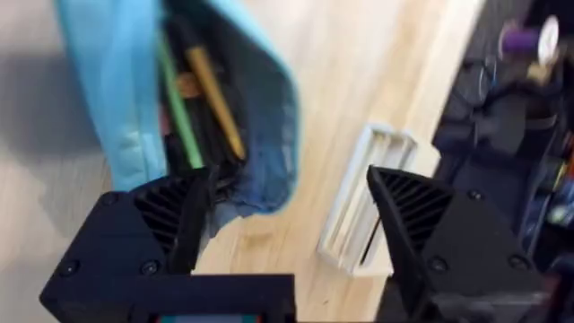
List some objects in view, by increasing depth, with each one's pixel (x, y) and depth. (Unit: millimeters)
1. yellow pencil: [197, 57]; 229 mm
2. green pencil: [177, 104]; 237 mm
3. purple thread spool: [541, 45]; 2149 mm

